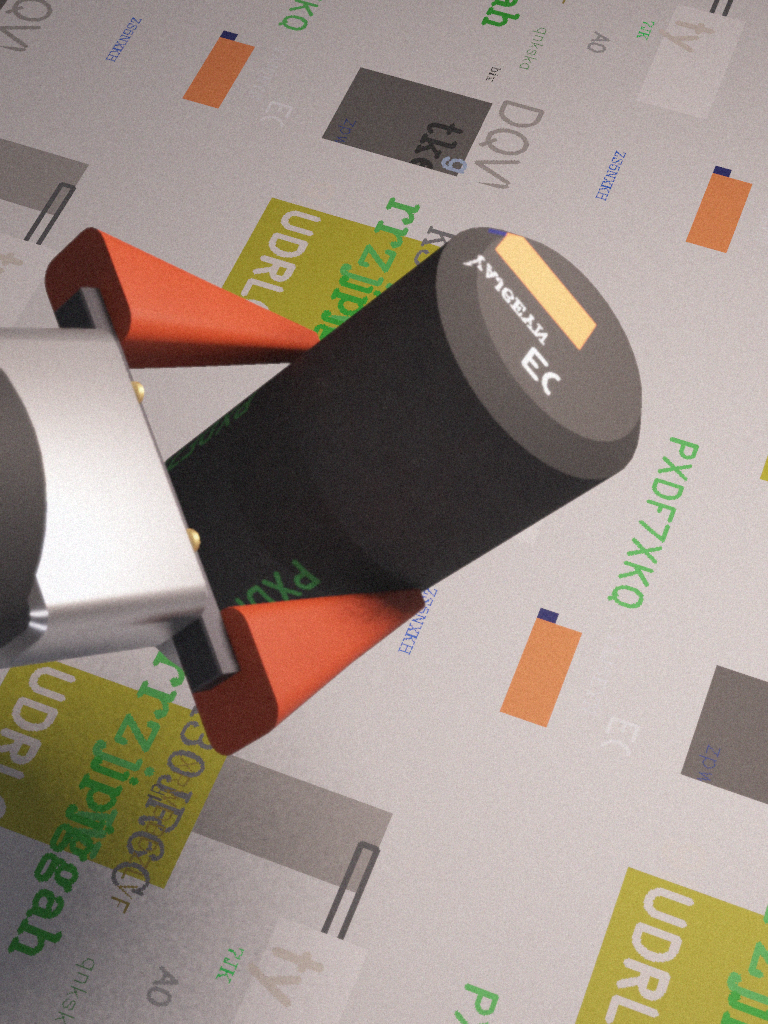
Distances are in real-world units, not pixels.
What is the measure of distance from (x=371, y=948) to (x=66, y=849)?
0.098 meters

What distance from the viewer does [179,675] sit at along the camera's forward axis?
58.9 cm

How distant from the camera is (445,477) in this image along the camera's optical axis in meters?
0.386

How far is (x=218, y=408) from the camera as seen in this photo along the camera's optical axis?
64.4 centimetres

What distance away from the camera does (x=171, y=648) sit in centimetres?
44.9

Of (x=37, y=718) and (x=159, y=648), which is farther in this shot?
(x=37, y=718)

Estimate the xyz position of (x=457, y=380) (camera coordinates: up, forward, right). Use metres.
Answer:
(0.027, 0.374, 0.015)

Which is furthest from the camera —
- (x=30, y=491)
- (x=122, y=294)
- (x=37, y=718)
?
(x=37, y=718)

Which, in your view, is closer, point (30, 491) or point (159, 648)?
point (30, 491)

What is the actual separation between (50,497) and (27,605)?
0.023 metres

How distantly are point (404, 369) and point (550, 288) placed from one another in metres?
0.041

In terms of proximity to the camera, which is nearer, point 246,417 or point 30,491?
point 30,491

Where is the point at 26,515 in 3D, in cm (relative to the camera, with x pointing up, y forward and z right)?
(-0.1, 32.2, -6.3)

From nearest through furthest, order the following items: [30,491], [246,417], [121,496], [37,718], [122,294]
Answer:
1. [30,491]
2. [121,496]
3. [122,294]
4. [246,417]
5. [37,718]

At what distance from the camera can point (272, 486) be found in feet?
1.347

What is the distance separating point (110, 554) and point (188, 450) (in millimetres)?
95

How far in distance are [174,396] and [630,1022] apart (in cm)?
26.6

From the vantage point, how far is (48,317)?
26.22 inches

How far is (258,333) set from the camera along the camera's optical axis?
419 mm

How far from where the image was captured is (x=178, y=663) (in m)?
0.452

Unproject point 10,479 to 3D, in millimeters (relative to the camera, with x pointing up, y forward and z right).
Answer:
(6, 319, -65)

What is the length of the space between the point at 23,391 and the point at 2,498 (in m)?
0.042

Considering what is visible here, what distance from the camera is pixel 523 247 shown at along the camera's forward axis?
1.311ft
